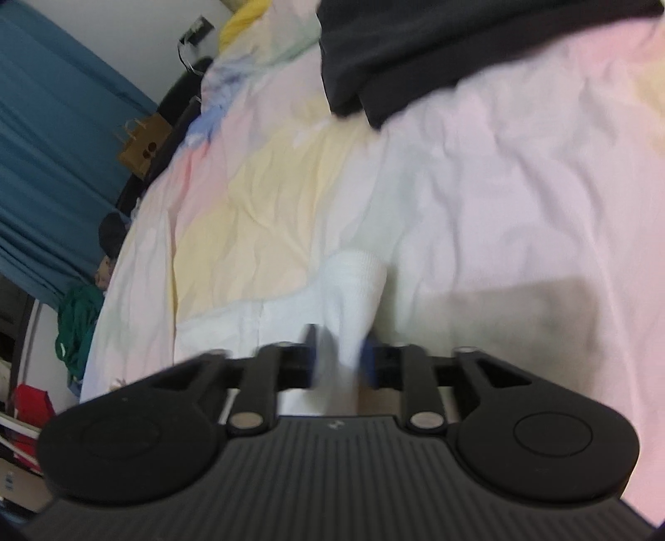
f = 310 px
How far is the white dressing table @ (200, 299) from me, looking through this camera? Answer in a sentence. There isn't a white dressing table in this view.
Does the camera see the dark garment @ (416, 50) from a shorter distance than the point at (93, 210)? Yes
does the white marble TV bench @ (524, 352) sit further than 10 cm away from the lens This photo doesn't show any white marble TV bench.
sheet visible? Yes
